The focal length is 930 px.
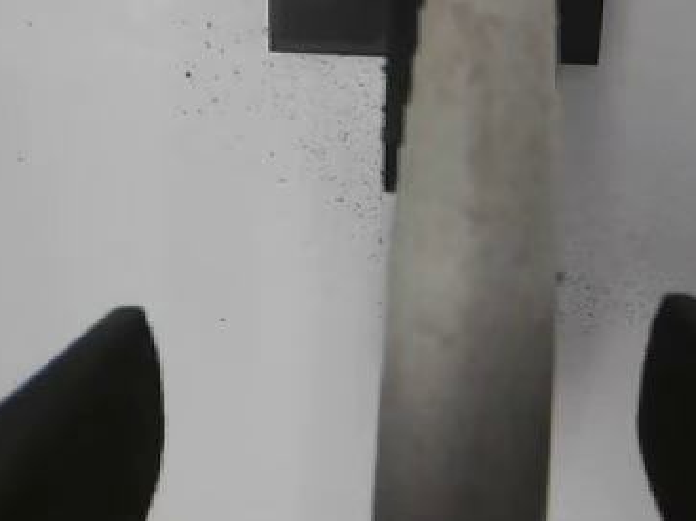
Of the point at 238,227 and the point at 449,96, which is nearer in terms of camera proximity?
the point at 449,96

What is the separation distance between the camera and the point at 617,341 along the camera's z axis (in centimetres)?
24.7

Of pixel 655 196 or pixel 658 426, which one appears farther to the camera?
pixel 655 196

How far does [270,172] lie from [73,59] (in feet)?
0.178

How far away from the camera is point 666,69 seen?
0.721 feet

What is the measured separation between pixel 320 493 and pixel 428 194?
0.195 meters

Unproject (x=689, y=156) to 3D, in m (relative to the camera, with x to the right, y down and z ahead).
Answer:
(0.085, -0.026, 0.228)

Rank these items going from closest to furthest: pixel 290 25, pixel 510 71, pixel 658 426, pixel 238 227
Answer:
pixel 510 71
pixel 658 426
pixel 290 25
pixel 238 227

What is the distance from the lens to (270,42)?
0.725 ft

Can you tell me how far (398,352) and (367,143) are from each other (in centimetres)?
14.3

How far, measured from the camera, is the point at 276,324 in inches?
9.90

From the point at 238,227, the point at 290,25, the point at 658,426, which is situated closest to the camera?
the point at 658,426

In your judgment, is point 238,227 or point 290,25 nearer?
point 290,25

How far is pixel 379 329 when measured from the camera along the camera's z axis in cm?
25.0

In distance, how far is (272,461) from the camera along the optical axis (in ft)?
0.874

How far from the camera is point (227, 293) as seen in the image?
0.817ft

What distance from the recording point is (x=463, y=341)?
3.51 inches

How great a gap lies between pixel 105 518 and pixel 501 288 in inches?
1.99

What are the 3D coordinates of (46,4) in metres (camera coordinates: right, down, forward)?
(-0.071, -0.061, 0.224)

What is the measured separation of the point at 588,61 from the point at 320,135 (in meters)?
0.068

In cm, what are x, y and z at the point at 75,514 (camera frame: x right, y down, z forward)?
(-2.7, 2.5, 9.8)

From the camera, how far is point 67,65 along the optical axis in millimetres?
229
